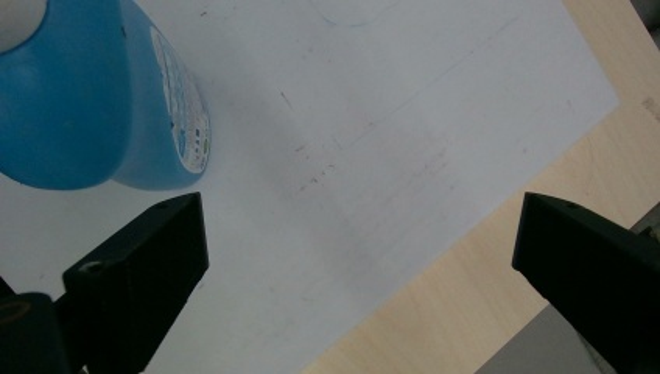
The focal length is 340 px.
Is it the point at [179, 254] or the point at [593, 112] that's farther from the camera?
The point at [593, 112].
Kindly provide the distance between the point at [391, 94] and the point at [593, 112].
8 inches.
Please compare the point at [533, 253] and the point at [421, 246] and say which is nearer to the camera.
The point at [533, 253].
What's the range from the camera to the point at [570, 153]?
13 inches.
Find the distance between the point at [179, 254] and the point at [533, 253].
4 inches.
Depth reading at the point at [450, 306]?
12 inches.
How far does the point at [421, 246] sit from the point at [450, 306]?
3 inches.
